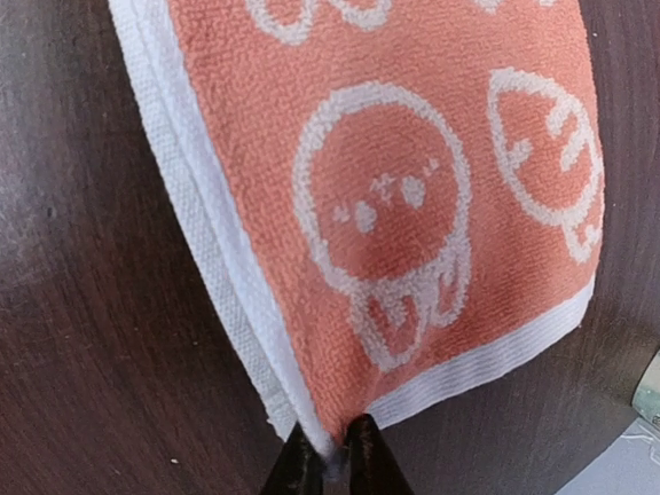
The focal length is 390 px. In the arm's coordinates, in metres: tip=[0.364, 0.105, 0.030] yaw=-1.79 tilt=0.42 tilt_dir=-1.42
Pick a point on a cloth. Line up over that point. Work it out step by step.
Cloth: at (369, 118)
Spot straight below the gripper: (311, 386)
Gap right in the picture ≈ 0.013 m
Gap up in the picture ≈ 0.078 m
Picture right, in the arm's axes = (cos(yaw), sin(yaw)) = (cos(-1.79), sin(-1.79)) = (-0.217, -0.976)
Picture up, in the arm's axes = (-sin(yaw), cos(yaw)) = (0.976, -0.217)
Move = gap right × picture right + gap up × picture up = 0.013 × (-0.217, -0.976) + 0.078 × (0.976, -0.217) = (0.073, -0.030) m
Target = tip + move = (0.364, 0.105) + (0.073, -0.030) = (0.437, 0.075) m
Distance to move = √(0.073² + (-0.030)²) = 0.079 m
Lined up to begin with (within 0.02 m)? 0.079 ≥ 0.02, so no
